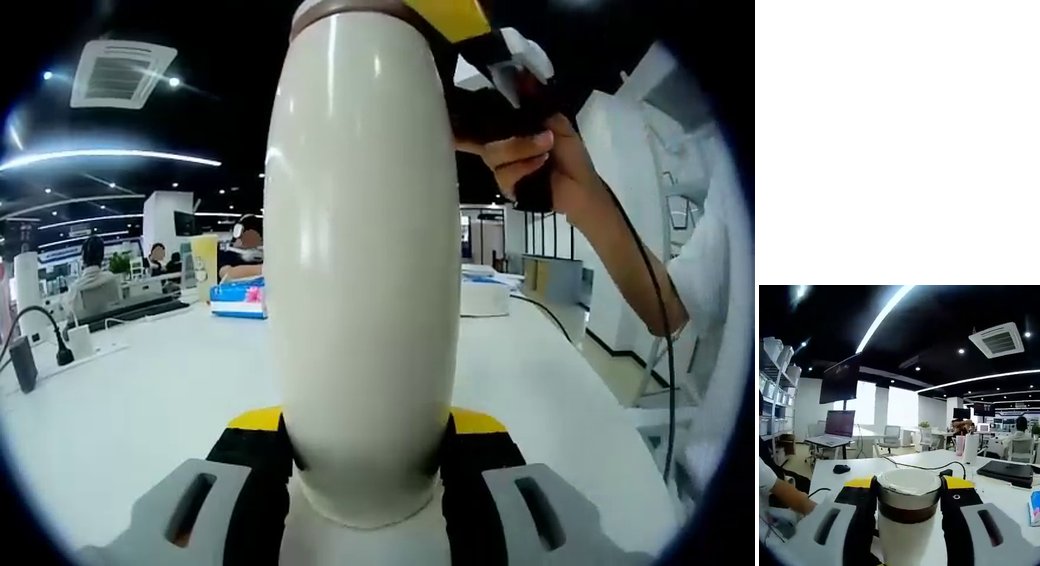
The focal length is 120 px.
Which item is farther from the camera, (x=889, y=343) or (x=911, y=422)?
(x=911, y=422)

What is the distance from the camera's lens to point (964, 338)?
186.4 centimetres

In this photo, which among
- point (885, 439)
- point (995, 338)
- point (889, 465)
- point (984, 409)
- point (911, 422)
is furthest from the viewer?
point (911, 422)

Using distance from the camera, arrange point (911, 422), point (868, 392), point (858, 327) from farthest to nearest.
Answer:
point (911, 422) → point (868, 392) → point (858, 327)

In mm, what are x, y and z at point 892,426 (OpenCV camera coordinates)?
(-209, 41, 3539)

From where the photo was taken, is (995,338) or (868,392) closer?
(995,338)

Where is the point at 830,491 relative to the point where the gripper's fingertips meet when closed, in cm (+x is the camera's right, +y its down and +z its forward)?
(-28.5, 19.9, 23.6)

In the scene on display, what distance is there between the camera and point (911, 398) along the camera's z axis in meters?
5.913

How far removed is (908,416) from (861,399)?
7.775 ft

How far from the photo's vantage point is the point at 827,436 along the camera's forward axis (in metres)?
0.953

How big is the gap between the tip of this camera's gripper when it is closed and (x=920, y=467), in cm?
63.9

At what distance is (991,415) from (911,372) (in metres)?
3.037

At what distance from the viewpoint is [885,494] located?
0.275 ft

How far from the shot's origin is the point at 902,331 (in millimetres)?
2062

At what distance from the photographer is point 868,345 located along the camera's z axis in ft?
8.643

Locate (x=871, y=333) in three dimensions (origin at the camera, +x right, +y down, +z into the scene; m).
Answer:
(-0.552, -1.660, 1.758)

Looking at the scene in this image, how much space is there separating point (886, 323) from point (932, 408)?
503.2 cm

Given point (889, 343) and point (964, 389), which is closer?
point (889, 343)

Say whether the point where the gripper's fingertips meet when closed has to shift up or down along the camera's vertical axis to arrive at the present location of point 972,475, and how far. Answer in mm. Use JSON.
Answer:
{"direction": "down", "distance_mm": 224}

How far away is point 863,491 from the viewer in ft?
0.257

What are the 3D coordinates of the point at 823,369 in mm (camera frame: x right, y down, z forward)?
(-2855, -2027, 3560)

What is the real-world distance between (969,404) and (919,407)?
2.756 meters

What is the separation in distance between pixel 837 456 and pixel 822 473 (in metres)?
1.834

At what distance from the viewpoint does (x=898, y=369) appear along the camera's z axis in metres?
3.978

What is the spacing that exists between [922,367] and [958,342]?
1.731m

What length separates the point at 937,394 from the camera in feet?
19.951

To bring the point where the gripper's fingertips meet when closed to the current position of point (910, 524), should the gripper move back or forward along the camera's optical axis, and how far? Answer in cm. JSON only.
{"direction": "back", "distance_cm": 5.2}
